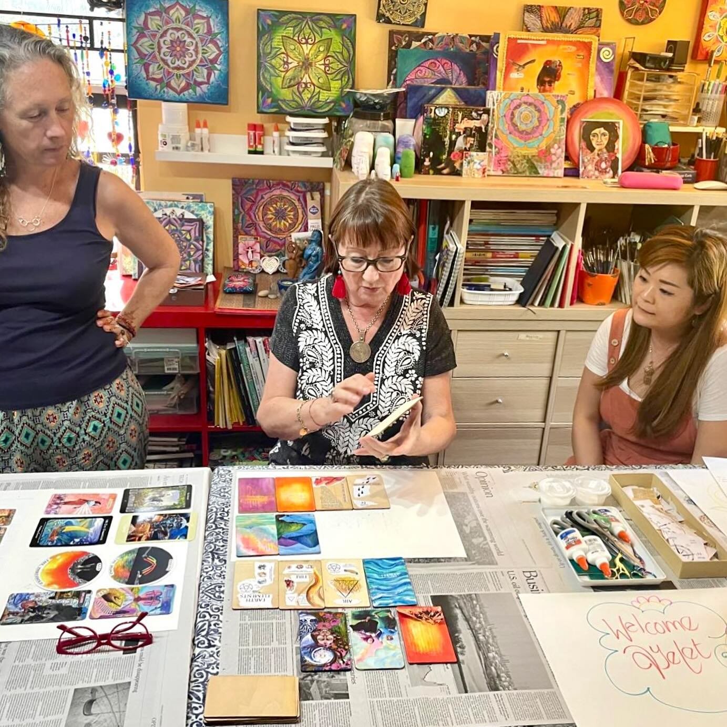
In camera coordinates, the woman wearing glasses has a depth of 244 centimeters.
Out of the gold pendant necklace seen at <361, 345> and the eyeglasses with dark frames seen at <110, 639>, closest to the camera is the eyeglasses with dark frames.
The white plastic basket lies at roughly 329 centimeters from the camera.
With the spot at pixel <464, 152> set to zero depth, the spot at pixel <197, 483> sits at -116 centimeters.
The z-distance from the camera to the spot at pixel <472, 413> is 343 centimeters.
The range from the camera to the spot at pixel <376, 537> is 203 centimeters.
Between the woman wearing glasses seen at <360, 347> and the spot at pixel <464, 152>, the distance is 110 centimeters.
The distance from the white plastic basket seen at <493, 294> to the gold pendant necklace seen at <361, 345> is 96 centimeters.
